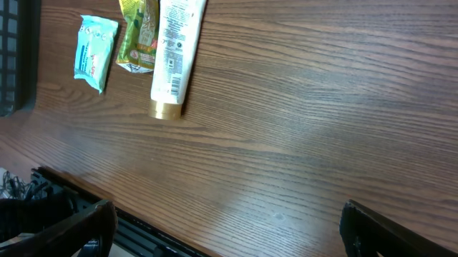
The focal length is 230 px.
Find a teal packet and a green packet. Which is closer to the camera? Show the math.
Teal packet: at (99, 28), depth ≈ 41.1 cm
Green packet: at (136, 58), depth ≈ 35.2 cm
Compare the depths: 35.2 < 41.1
Closer: green packet
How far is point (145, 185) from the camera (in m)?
0.421
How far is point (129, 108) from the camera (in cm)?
42.2
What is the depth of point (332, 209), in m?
0.294
